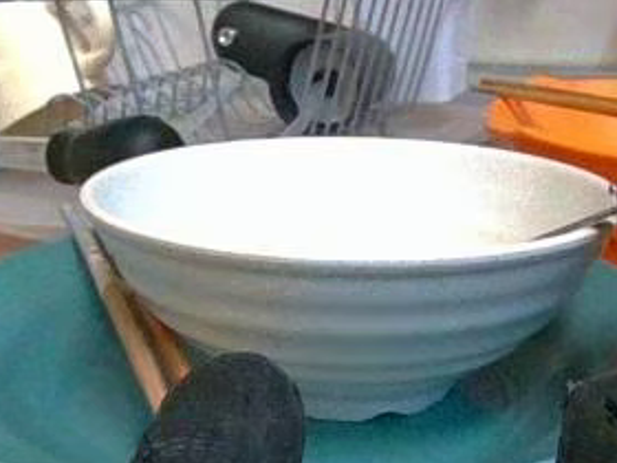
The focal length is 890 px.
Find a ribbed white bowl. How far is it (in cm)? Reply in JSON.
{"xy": [428, 232], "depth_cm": 33.4}
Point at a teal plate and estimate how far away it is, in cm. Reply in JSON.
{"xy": [7, 369], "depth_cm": 27.1}
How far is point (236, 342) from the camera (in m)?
0.23
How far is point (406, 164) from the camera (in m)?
0.34
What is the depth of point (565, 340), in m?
0.29
